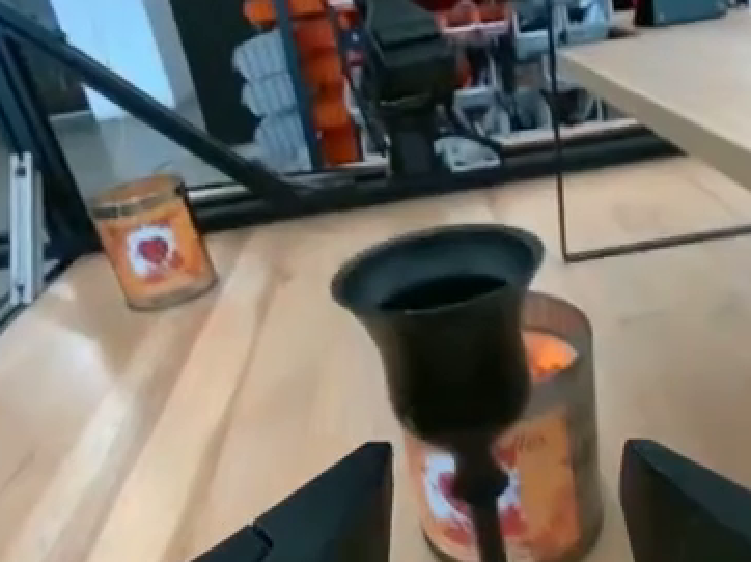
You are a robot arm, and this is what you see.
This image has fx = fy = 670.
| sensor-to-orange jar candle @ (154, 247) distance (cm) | 52.3 |
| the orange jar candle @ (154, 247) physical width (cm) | 7.2 |
